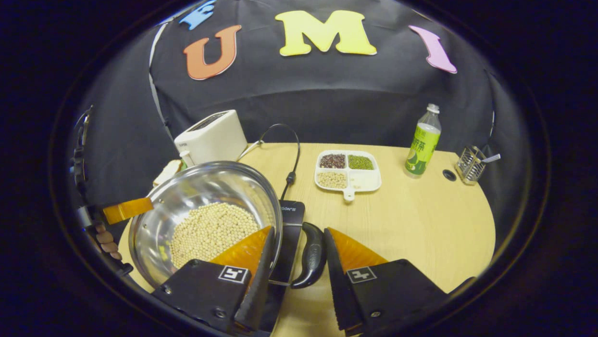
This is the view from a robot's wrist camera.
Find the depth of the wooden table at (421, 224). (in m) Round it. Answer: 0.22 metres
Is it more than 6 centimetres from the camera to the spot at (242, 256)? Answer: yes
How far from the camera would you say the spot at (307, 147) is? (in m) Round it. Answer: 0.50 metres
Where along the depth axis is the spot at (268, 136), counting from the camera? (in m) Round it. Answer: 0.64 metres
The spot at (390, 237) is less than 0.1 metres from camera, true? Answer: no
